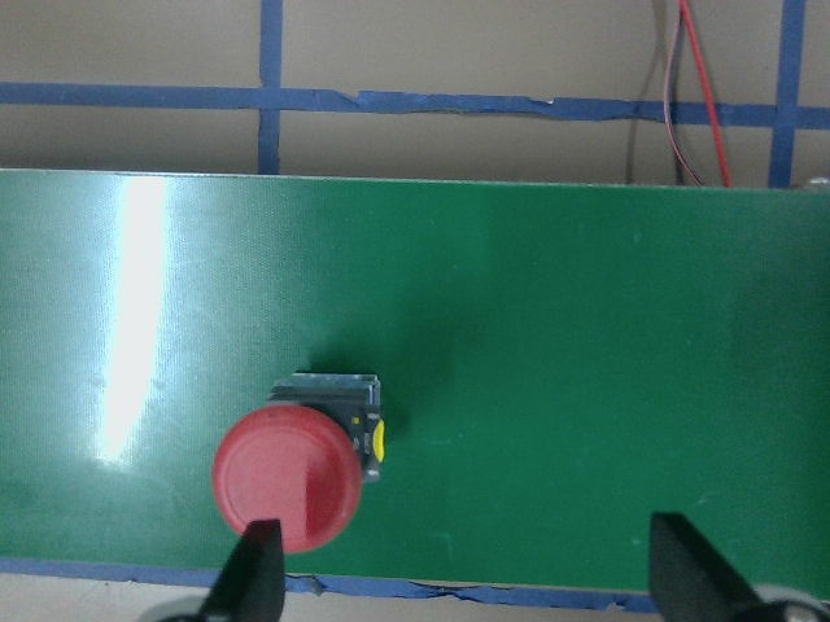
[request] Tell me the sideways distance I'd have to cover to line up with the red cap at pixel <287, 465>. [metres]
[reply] left by 0.046
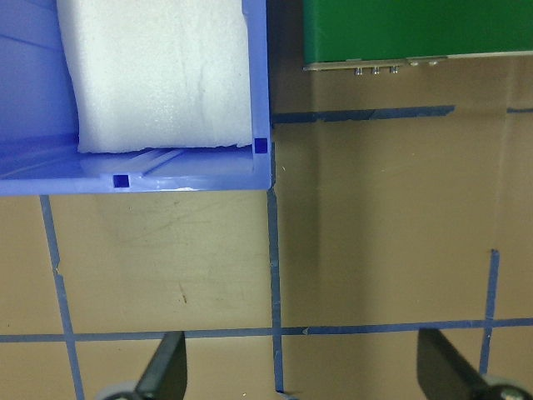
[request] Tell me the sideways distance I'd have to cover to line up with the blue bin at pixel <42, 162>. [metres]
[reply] left by 0.197
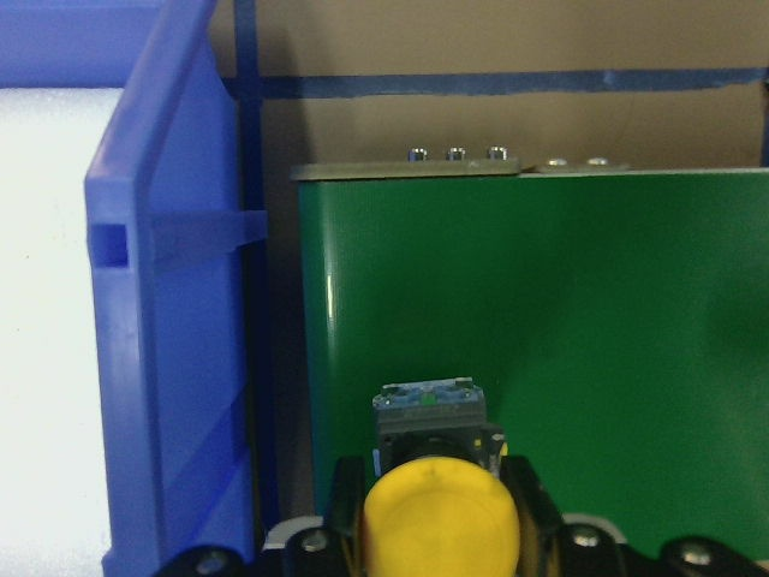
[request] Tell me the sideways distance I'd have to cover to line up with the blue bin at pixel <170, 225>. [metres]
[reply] left by 0.072
